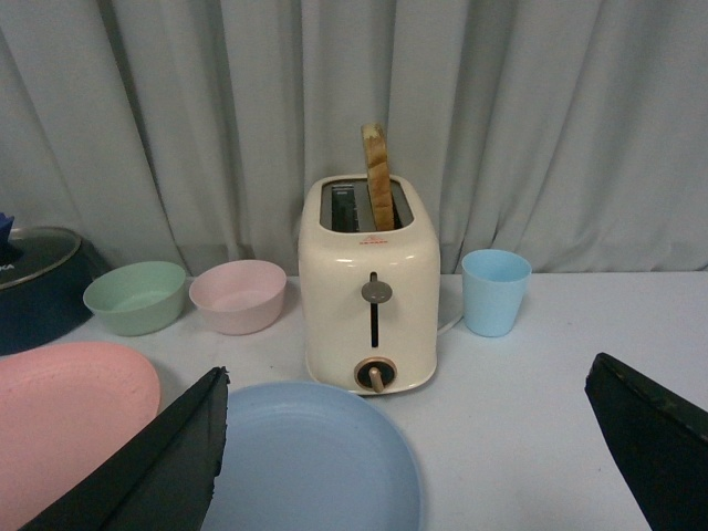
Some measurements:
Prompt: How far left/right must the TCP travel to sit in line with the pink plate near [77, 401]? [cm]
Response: 28 centimeters to the left.

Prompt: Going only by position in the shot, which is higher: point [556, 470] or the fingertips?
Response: In the shot, the fingertips appear higher than point [556, 470].

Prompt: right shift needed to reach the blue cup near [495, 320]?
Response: yes

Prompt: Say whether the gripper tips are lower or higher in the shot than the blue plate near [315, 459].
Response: In the shot, the gripper tips appear higher than the blue plate near [315, 459].

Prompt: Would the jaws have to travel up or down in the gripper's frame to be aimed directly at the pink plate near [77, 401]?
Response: It's down.

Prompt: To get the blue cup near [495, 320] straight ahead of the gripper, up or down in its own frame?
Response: It's down in the gripper's frame.

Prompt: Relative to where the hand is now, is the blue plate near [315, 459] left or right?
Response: From what I can see, left.

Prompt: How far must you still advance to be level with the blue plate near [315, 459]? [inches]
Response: I'd say 7 inches.

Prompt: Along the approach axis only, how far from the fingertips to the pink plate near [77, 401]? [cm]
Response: Approximately 23 centimeters.

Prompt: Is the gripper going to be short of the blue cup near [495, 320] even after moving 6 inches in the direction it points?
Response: yes

